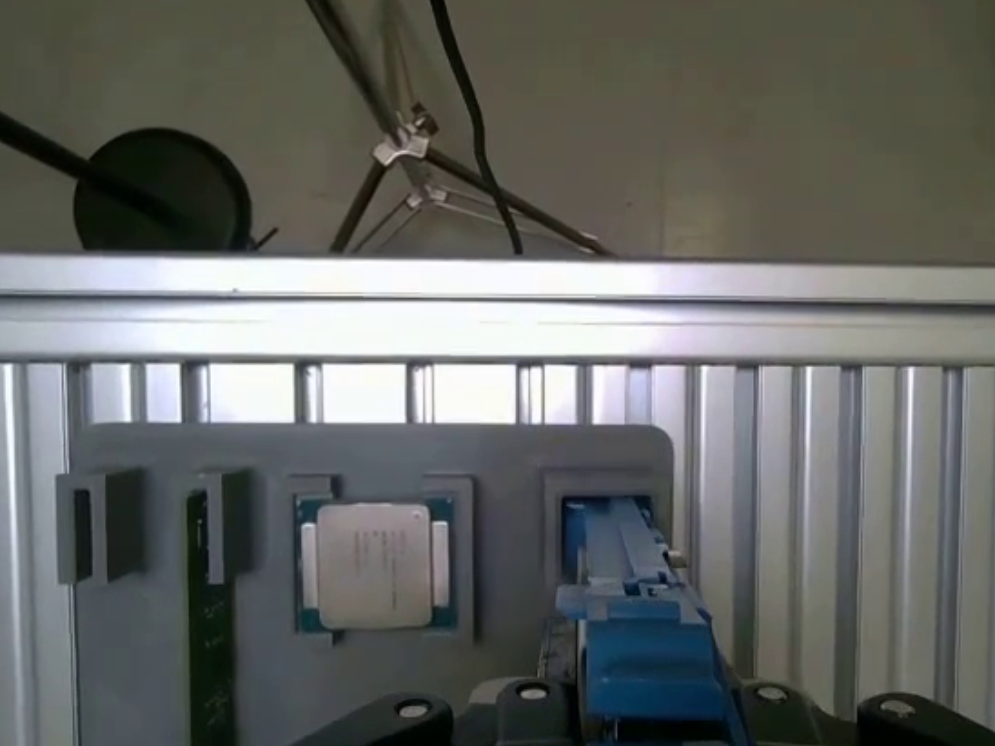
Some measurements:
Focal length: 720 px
Prompt: Is the small silver chip farther from or closer to the camera than the stand seen at (x=407, y=147)? State which. Format: JSON
Response: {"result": "closer"}

Prompt: Considering only width, is the small silver chip narrow enough to pass between fingers opened to 1.9 centimetres? Format: JSON
Response: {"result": false}

Prompt: If someone slid the small silver chip over to the stand seen at (x=407, y=147), would it travel up or down in the frame? Format: JSON
Response: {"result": "up"}

